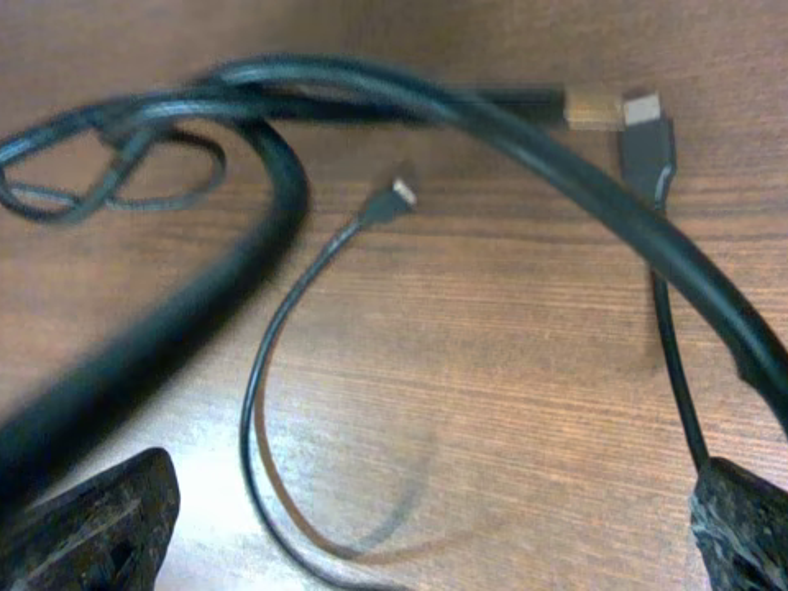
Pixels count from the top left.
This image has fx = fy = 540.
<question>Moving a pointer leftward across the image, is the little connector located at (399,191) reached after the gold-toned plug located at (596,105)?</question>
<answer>yes</answer>
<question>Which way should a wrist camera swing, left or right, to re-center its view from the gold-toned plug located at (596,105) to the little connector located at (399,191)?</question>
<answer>left</answer>
